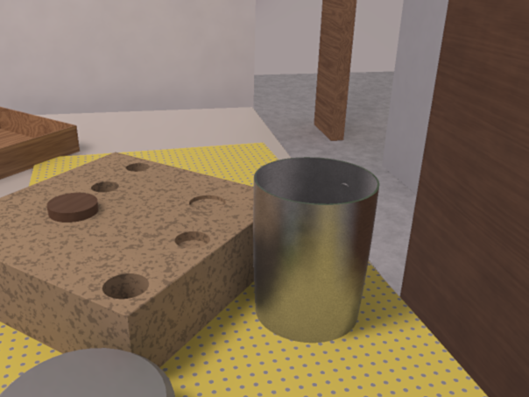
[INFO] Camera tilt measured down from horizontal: 24°
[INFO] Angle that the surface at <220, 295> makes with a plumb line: 0°
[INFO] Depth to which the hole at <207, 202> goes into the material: 0.3 centimeters
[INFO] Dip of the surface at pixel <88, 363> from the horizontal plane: 0°
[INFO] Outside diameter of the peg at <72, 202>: 3.5 centimeters
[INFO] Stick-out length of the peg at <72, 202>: 0.7 centimeters
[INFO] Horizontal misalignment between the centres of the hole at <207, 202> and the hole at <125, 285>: 11.8 centimeters
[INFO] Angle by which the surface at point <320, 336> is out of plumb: 3°
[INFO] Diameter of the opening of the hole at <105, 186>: 2.2 centimeters
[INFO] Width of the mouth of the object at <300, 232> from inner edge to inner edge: 7.3 centimeters
